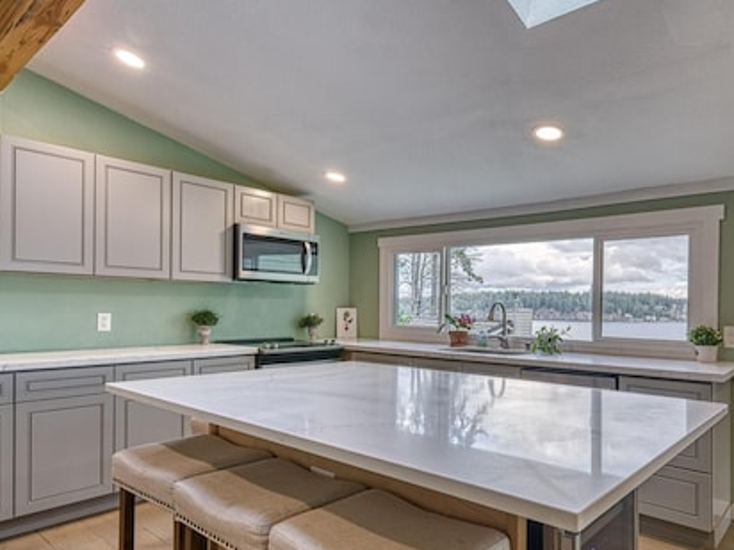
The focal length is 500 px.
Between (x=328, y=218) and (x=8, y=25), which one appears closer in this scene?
(x=8, y=25)

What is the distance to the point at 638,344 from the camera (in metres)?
3.12

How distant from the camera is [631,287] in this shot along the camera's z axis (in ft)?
10.5

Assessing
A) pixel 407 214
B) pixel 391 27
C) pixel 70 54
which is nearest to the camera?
pixel 391 27

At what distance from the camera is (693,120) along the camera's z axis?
231 centimetres

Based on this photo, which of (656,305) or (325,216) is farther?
(325,216)

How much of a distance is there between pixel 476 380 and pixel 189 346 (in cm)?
254

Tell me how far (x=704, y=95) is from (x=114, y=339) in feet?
12.5

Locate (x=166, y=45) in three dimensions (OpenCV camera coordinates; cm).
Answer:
(-101, -118, 286)

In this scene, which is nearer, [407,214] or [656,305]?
[656,305]

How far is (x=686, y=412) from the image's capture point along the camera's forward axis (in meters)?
1.32

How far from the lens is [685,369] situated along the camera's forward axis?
7.97ft

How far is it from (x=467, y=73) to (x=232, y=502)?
2069 millimetres

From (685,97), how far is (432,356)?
226cm

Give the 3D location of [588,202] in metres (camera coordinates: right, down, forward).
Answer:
(1.57, -0.51, 3.36)

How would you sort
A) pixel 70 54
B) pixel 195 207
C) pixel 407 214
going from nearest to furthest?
pixel 70 54 → pixel 195 207 → pixel 407 214

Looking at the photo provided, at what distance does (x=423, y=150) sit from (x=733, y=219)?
1.94 m

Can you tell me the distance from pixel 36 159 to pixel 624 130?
10.7ft

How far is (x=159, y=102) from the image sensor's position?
350cm

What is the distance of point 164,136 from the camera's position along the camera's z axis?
394 cm

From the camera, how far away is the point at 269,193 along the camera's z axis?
4161 mm

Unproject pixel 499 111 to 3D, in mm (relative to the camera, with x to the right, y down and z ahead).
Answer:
(720, -868, 2639)

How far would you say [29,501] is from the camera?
2834 millimetres
